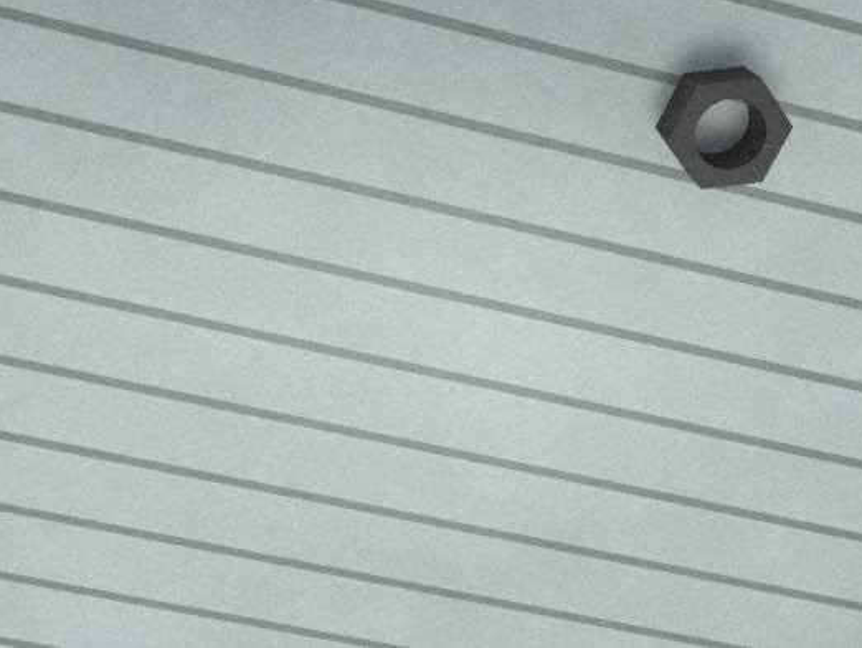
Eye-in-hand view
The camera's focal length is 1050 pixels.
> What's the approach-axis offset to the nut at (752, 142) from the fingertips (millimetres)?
Approx. 107 millimetres
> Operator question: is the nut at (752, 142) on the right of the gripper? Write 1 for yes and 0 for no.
1
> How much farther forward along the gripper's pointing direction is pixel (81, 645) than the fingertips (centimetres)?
Approx. 9.7 centimetres
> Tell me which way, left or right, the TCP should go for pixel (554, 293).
Right
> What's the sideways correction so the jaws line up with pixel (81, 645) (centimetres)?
Left: 7.2 centimetres
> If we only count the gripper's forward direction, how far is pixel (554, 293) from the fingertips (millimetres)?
Approx. 109 millimetres
